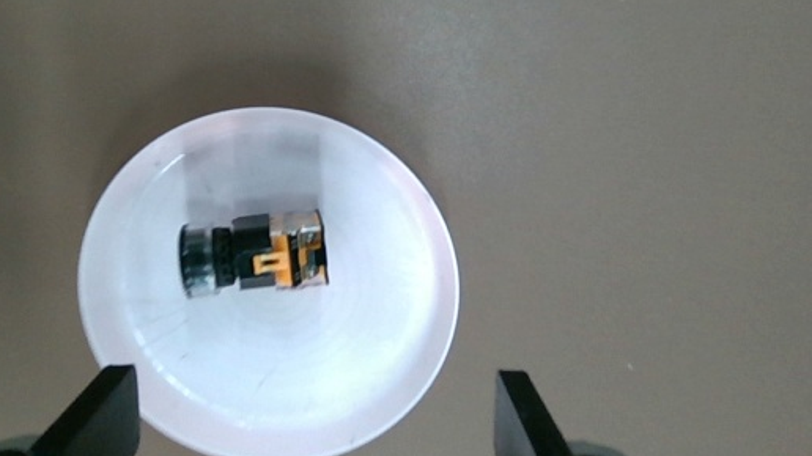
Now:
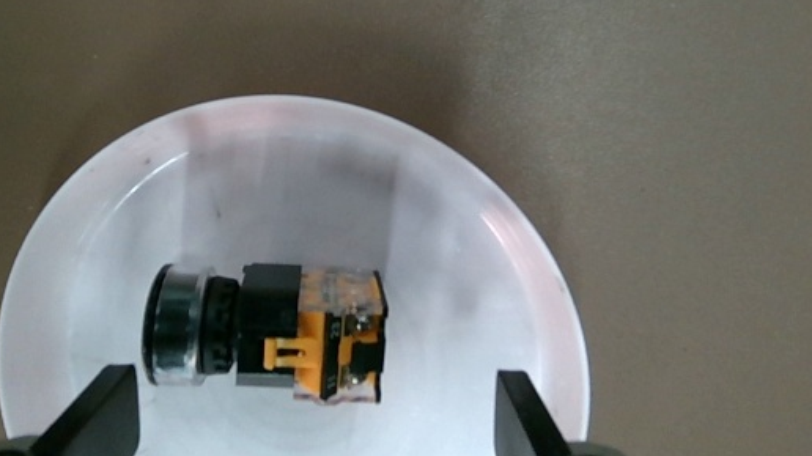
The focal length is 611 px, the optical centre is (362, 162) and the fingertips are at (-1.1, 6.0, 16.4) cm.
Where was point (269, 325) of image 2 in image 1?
[254, 249]
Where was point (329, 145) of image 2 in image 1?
[273, 134]
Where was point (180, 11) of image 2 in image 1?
[161, 63]
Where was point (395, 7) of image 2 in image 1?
[300, 40]
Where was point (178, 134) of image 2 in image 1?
[175, 143]
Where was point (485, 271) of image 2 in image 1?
[383, 197]
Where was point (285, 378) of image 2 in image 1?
[269, 278]
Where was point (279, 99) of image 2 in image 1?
[236, 111]
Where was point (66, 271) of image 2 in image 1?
[117, 243]
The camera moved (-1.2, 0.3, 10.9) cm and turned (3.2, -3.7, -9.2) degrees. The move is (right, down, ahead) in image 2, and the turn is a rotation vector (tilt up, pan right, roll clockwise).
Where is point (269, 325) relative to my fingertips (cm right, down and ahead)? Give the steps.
In image 1: (254, 249)
Lens distortion: small
Without the rotation = (254, 249) rotated by (-3.2, 3.7, 9.2) degrees = (278, 268)
Parallax in y = 268 − 325 = -57 px
Pixels from centre = 268 − 162 = 106 px
Depth = (focal length × move down − pixels from centre × move ahead) / parallax = (611 × 0.3 − 106 × 10.9) / (-57) = (183.3 − 1155.4) / (-57) = -972.1 / (-57) = 17.1 cm
Right of the camera = (x − centre x) × depth / focal length = (269 − 362) × 17.1 / 611 = -2.6 cm
Down from the camera = (y − centre y) × depth / focal length = (325 − 162) × 17.1 / 611 = 4.6 cm
Offset = (right, down, depth) − fingertips = (-2.6, 4.6, 17.1) − (-1.1, 6.0, 16.4) = (-1.5, -1.4, 0.7) cm
Is that point where the fingertips would close? maybe
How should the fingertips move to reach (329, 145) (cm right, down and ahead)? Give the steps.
In image 1: (273, 134)
Lens distortion: small
Without the rotation = (273, 134) rotated by (-3.2, 3.7, 9.2) degrees = (316, 157)
Parallax in x = 316 − 329 = -13 px
Pixels from centre = 316 − 362 = -46 px
Depth = (focal length × move right − pixels from centre × move ahead) / parallax = (611 × (-1.2) − (-46) × 10.9) / (-13) = (-733.2 − (-501.4)) / (-13) = -231.8 / (-13) = 17.8 cm
Right of the camera = (x − centre x) × depth / focal length = (329 − 362) × 17.8 / 611 = -1.0 cm
Down from the camera = (y − centre y) × depth / focal length = (145 − 162) × 17.8 / 611 = -0.5 cm
Offset = (right, down, depth) − fingertips = (-1.0, -0.5, 17.8) − (-1.1, 6.0, 16.4) = (0.1, -6.5, 1.4) cm
Is that point where the fingertips would close? no
